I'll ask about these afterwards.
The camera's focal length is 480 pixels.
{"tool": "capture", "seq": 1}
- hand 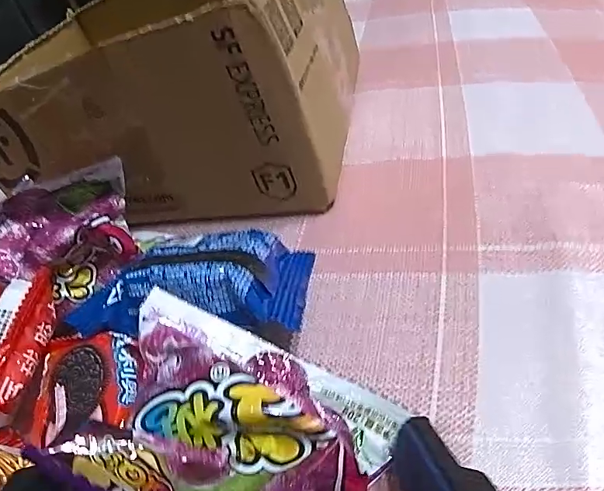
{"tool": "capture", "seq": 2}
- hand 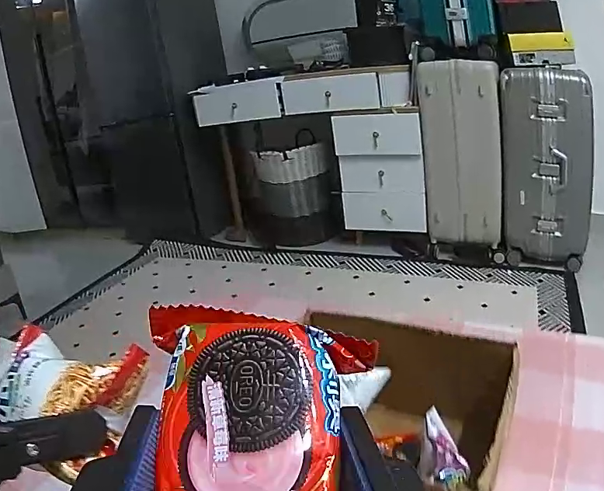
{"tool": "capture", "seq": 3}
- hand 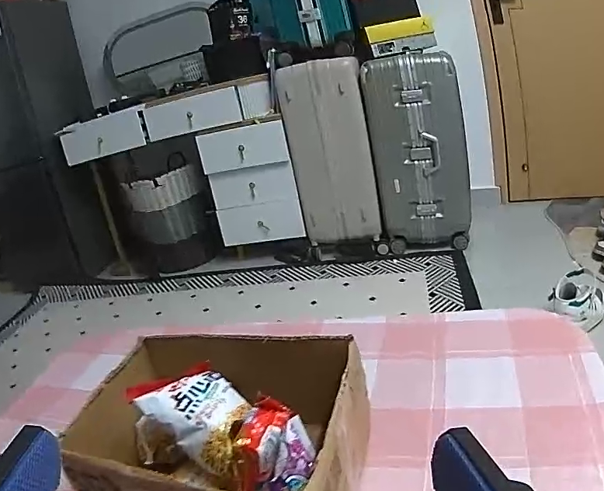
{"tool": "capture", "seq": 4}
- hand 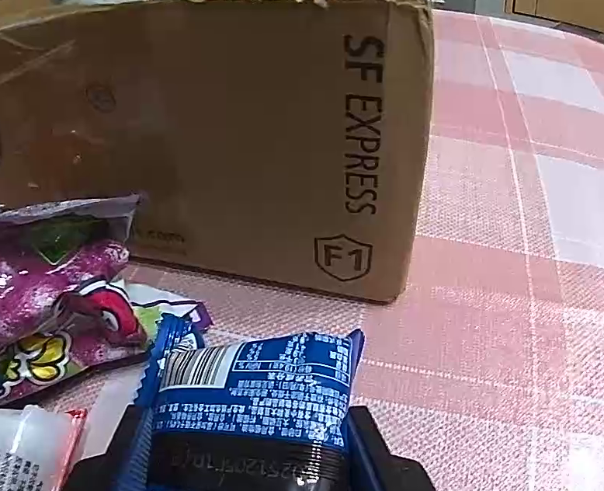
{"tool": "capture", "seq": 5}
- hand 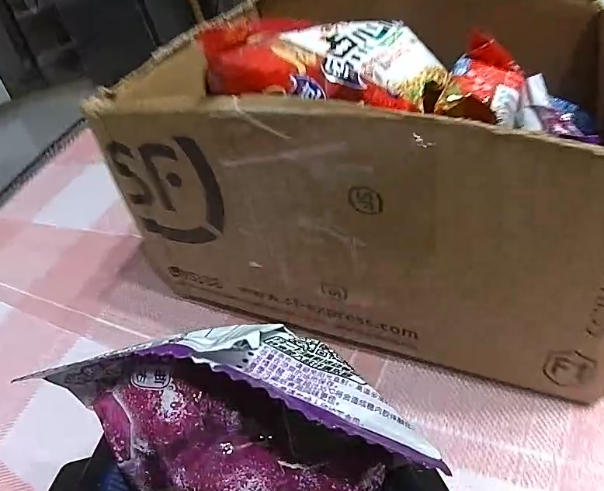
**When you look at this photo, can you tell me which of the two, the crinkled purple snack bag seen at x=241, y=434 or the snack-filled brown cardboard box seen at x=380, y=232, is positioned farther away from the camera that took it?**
snack-filled brown cardboard box

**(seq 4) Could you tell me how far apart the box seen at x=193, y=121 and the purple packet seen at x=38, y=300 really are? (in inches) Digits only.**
2.8

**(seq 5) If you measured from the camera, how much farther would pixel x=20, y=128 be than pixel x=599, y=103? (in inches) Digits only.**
89.2

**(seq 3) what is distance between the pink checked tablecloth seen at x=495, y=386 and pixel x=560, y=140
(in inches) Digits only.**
91.0

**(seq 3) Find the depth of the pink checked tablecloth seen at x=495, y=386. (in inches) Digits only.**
18.6

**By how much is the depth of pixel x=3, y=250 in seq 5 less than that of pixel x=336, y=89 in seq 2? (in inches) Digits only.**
69.8

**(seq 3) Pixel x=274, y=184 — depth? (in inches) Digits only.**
86.4

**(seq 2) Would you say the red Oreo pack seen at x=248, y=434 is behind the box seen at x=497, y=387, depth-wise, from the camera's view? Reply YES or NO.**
NO

